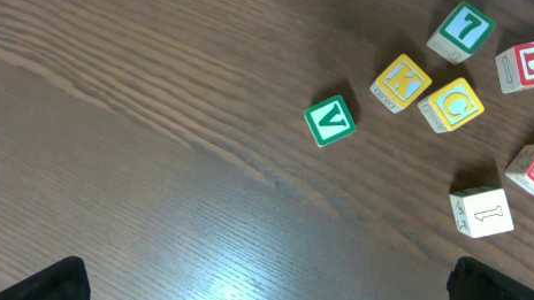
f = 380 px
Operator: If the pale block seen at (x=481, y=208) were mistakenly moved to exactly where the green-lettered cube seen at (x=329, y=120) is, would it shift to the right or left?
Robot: Left
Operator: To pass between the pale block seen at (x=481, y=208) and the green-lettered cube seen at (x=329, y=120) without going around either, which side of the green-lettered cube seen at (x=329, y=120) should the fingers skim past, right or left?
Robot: Right
